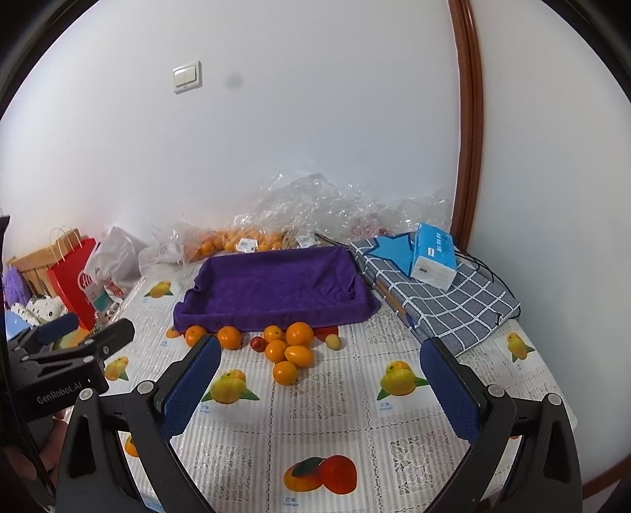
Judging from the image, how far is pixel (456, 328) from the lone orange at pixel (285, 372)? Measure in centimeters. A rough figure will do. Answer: roughly 28 cm
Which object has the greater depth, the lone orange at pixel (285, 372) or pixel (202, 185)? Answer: pixel (202, 185)
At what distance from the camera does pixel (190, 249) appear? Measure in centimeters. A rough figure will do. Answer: roughly 57 cm
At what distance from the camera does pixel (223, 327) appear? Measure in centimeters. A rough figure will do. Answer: roughly 37 cm
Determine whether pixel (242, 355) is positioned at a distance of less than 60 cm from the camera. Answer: yes
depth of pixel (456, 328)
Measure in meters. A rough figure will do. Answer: roughly 0.35 m
